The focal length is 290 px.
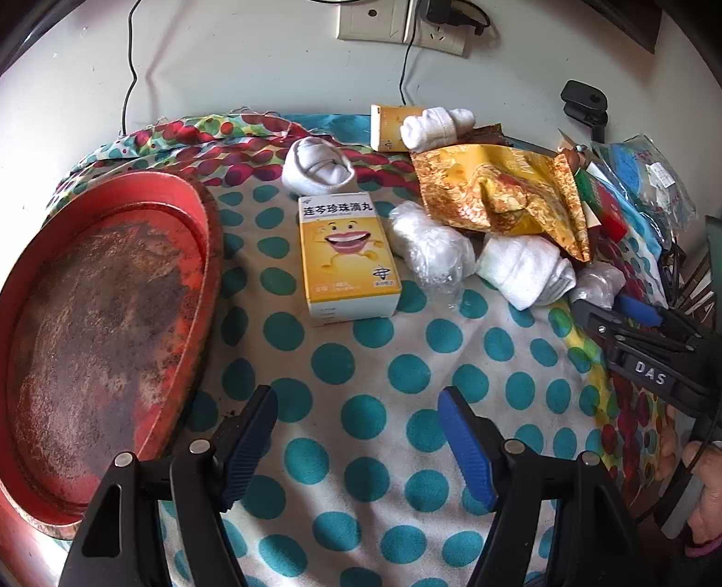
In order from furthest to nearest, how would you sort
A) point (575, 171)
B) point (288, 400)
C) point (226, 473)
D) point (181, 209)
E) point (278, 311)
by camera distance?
point (575, 171)
point (181, 209)
point (278, 311)
point (288, 400)
point (226, 473)

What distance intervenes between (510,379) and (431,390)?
5.6 cm

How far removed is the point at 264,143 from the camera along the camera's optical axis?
0.927ft

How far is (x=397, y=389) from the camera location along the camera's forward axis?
0.150m

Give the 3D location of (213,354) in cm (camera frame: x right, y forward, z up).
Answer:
(-8.7, 14.9, -3.5)

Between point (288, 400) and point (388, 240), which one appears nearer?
point (288, 400)

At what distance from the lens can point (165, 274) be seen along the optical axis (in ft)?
0.586

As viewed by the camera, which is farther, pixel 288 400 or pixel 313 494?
pixel 288 400

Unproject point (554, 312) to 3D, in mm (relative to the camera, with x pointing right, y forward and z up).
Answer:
(153, 187, -12)

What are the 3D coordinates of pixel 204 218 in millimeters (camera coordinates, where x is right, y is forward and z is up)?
(-104, 166, 52)

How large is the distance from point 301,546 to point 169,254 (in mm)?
220

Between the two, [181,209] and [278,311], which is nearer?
[278,311]

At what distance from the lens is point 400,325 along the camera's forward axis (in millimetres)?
173

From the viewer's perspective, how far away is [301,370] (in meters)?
0.150

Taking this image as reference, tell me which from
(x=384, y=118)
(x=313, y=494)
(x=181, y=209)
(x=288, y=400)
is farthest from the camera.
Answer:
(x=384, y=118)

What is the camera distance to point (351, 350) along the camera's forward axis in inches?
6.35

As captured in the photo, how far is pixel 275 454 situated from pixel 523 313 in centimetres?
18.7

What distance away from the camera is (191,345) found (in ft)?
0.375

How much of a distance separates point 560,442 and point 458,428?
0.396ft

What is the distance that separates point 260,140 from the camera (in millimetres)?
286

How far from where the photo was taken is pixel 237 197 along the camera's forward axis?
22.9 centimetres

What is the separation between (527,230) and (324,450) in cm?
18.2

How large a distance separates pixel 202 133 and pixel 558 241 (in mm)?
387
